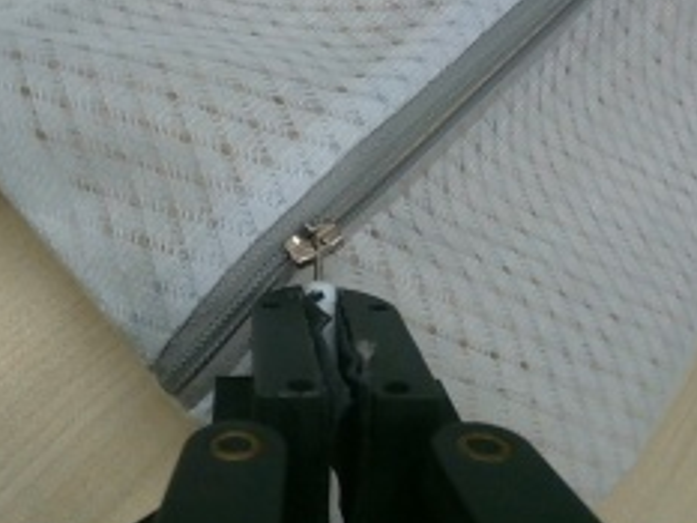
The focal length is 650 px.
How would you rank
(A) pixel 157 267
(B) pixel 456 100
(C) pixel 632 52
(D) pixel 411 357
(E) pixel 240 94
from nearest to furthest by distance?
1. (D) pixel 411 357
2. (A) pixel 157 267
3. (E) pixel 240 94
4. (B) pixel 456 100
5. (C) pixel 632 52

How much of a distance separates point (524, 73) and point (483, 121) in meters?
0.02

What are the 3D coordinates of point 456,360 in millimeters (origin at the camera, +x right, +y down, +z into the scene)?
(23, 21, 142)

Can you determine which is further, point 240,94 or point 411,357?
point 240,94

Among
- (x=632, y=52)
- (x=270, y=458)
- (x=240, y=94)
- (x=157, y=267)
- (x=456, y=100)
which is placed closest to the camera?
(x=270, y=458)

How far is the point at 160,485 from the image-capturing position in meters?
0.12

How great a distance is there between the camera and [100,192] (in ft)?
0.39

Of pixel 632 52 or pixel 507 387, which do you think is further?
pixel 632 52

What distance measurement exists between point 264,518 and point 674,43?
0.633ft

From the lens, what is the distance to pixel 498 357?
14.8cm

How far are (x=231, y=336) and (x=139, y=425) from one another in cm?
2.8

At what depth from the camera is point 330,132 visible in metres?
0.14

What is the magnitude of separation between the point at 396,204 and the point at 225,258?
49mm

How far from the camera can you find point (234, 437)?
0.07 metres

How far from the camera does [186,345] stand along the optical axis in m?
0.11

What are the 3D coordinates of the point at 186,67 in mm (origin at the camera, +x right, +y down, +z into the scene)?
(-36, -44, 145)

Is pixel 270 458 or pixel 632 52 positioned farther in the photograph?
pixel 632 52

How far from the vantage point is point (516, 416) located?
0.456 ft

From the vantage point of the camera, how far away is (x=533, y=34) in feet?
0.60

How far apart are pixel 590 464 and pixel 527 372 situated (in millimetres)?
27

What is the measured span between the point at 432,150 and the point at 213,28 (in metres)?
0.06

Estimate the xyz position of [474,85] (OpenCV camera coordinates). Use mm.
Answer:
(31, -45, 173)

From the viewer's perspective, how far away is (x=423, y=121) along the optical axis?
16.1 cm
